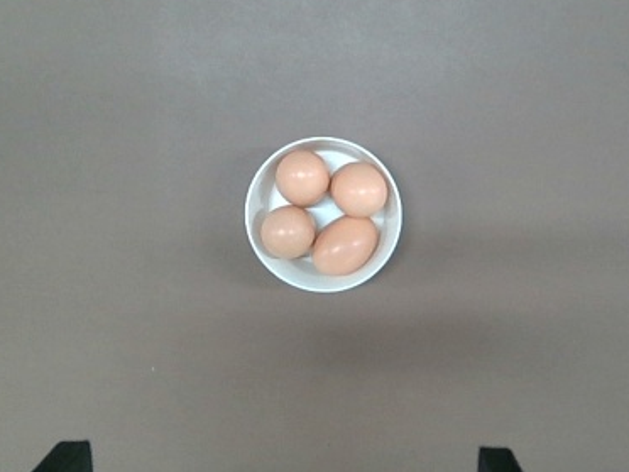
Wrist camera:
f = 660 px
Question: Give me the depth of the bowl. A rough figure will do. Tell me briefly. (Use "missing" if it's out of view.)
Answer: 52 cm from the camera.

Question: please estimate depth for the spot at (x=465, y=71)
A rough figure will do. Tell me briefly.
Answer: 51 cm from the camera.

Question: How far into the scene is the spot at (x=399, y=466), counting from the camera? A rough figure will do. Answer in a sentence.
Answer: I'd say 57 cm.

